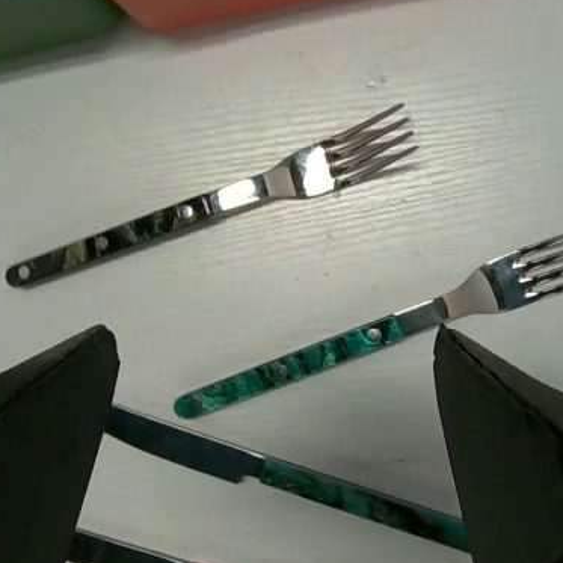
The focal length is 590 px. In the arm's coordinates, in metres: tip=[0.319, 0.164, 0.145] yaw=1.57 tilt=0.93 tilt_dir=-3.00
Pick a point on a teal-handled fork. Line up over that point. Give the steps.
Teal-handled fork: pixel (397, 331)
Where the gripper would land: (338, 322)
Offset right in the image ≈ 0.027 m
Offset up in the image ≈ -0.003 m
Image right, in the arm's axes = (cos(yaw), sin(yaw)) = (cos(1.57), sin(1.57)) = (0.001, 1.000)
Image up, in the arm's axes = (-sin(yaw), cos(yaw)) = (-1.000, 0.001)
Move = offset right × image right + offset up × image up = 0.027 × (0.001, 1.000) + (-0.003) × (-1.000, 0.001) = (0.003, 0.027) m
Goal = tip + move = (0.319, 0.164) + (0.003, 0.027) = (0.322, 0.191) m
Length of the move = √(0.003² + 0.027²) = 0.027 m
Already lined up (within 0.02 m)? 0.027 ≥ 0.02, so no
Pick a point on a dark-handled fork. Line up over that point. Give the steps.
Dark-handled fork: pixel (201, 209)
Where the gripper would land: (338, 322)
Offset right in the image ≈ -0.064 m
Offset up in the image ≈ 0.053 m
Image right, in the arm's axes = (cos(yaw), sin(yaw)) = (cos(1.57), sin(1.57)) = (0.001, 1.000)
Image up, in the arm's axes = (-sin(yaw), cos(yaw)) = (-1.000, 0.001)
Move = offset right × image right + offset up × image up = -0.064 × (0.001, 1.000) + 0.053 × (-1.000, 0.001) = (-0.053, -0.064) m
Goal = tip + move = (0.319, 0.164) + (-0.053, -0.064) = (0.266, 0.100) m
Length of the move = √((-0.053)² + (-0.064)²) = 0.083 m
Already lined up (within 0.02 m)? 0.083 ≥ 0.02, so no
